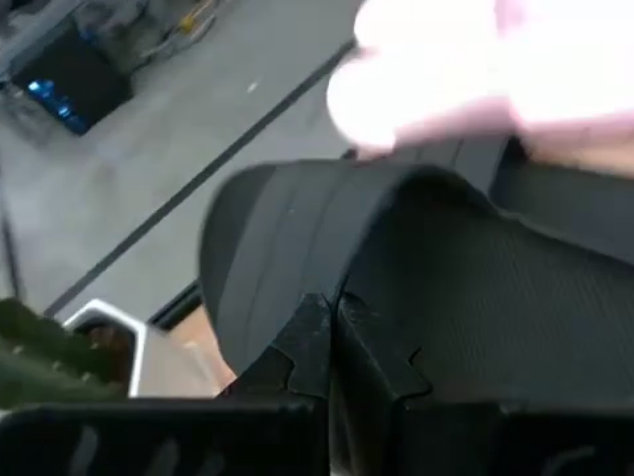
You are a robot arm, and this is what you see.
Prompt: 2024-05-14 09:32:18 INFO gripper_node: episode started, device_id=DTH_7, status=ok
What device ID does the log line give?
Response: DTH_7

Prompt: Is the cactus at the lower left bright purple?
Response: No, it's green.

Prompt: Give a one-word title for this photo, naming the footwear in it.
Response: Slide

Prompt: Need depth of the black slide at (315, 286) from the camera. Give it in m.
Response: 0.107 m

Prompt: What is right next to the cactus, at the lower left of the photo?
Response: A white angular pot

